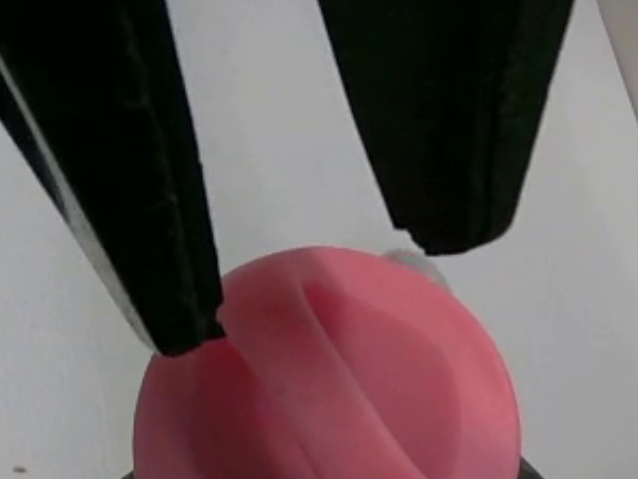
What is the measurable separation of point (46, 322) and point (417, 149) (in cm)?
35.5

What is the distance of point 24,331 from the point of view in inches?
15.38

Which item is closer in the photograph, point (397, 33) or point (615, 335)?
point (397, 33)

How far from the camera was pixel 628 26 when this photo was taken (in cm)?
75.8

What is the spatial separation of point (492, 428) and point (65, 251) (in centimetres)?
36.1

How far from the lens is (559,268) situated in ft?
1.995

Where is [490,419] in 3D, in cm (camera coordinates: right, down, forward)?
(1.8, 1.8, 8.4)

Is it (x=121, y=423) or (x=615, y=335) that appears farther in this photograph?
(x=615, y=335)

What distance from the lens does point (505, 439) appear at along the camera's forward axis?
85 mm

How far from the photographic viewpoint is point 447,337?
8.8 centimetres

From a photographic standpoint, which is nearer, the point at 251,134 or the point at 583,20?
the point at 251,134

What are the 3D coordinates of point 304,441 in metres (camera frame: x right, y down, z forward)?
(-0.001, 0.019, 0.077)

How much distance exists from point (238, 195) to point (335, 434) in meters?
0.412

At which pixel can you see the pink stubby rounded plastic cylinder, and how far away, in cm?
[315,452], 7.6 cm

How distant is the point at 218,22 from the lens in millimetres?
529

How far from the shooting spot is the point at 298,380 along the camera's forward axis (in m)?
0.079

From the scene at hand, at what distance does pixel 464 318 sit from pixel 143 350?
0.341m

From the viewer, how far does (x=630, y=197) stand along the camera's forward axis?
27.28 inches
